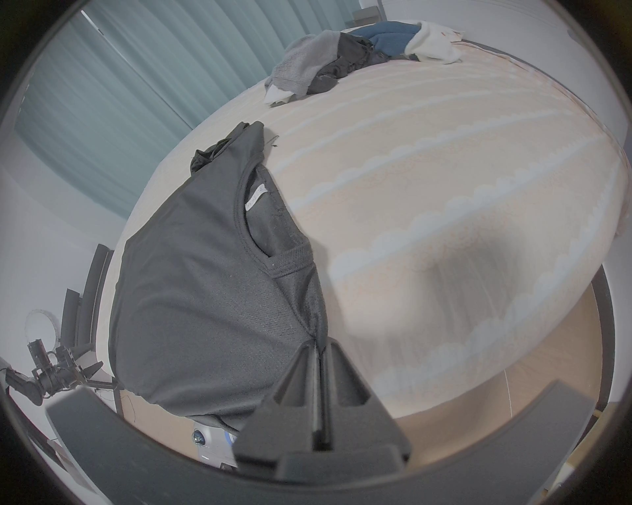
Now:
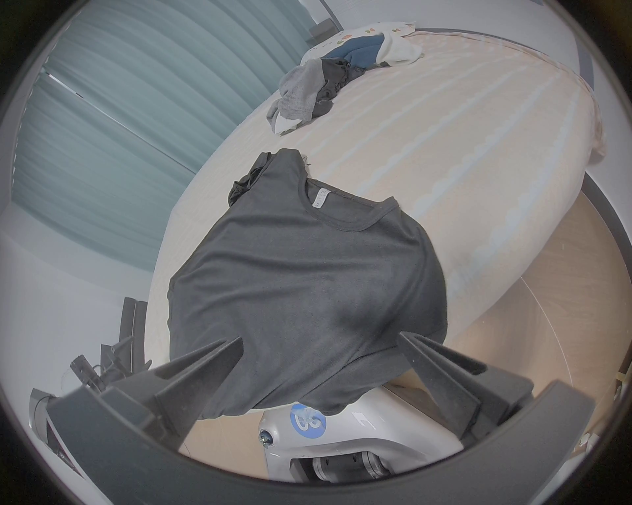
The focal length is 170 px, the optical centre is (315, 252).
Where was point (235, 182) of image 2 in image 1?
[198, 152]
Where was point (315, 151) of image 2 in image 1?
[291, 131]
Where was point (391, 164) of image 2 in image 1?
[367, 168]
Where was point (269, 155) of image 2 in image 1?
[246, 126]
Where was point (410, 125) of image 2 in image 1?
[415, 123]
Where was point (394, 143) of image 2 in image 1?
[383, 140]
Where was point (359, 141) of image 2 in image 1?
[342, 128]
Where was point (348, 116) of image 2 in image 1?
[344, 98]
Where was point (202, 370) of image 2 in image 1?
on the gripper
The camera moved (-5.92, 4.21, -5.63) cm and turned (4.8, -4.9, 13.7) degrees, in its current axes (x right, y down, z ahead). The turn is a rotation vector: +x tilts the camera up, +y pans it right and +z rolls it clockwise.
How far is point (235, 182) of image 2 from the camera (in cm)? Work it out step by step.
Match in image 1: (198, 152)
Lens distortion: too large to triangulate
Depth by eye: about 34.5 cm
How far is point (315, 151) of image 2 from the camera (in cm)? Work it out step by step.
Match in image 1: (291, 131)
Lens distortion: too large to triangulate
Depth by eye: about 29.3 cm
